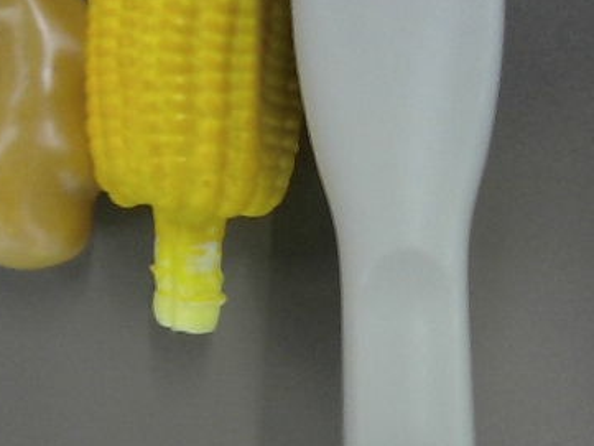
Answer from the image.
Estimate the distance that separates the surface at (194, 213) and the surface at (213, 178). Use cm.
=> 1.1 cm
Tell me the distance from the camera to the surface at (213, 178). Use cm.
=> 17.4 cm
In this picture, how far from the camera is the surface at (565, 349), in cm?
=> 20.9 cm
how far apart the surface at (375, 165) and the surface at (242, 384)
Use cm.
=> 11.4 cm
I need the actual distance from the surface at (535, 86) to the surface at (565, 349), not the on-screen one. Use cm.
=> 7.3 cm
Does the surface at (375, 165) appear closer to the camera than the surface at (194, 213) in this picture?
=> yep
